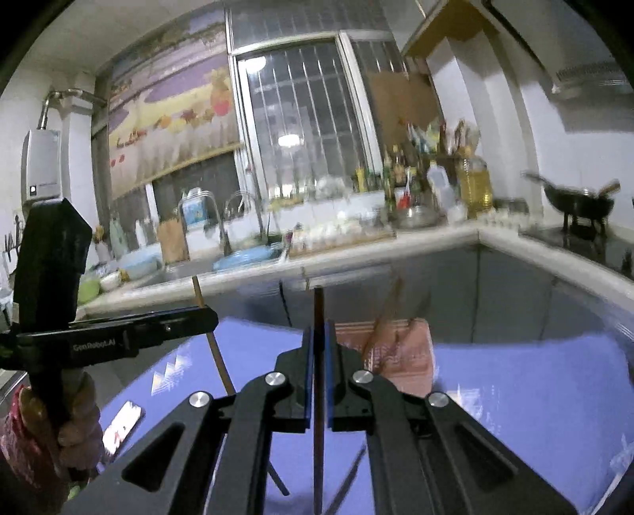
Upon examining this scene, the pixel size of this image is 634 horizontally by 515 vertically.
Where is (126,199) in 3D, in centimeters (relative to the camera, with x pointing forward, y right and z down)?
(121.1, -130.4, -48.4)

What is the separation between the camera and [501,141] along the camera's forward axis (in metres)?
0.84

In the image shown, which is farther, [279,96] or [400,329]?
[279,96]

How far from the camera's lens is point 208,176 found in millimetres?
1257

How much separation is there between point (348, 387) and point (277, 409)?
0.083 feet

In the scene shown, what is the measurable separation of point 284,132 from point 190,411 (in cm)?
156.2

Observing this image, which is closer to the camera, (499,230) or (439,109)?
(499,230)

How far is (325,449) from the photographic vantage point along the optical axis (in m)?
0.27

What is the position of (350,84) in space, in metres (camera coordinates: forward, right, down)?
(1.130, 0.184, -1.113)

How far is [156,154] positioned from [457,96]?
5.827 ft

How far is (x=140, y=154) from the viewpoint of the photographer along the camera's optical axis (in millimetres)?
1117

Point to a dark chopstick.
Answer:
(317, 395)

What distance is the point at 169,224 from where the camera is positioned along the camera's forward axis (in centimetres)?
120.9

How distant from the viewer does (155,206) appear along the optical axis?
49.46 inches

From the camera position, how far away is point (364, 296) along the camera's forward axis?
81.2 centimetres

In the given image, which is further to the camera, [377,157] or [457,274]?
[377,157]

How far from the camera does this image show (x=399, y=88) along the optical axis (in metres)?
1.11

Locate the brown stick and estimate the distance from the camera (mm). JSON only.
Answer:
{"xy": [213, 348], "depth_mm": 164}

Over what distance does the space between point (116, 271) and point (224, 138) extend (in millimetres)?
1066
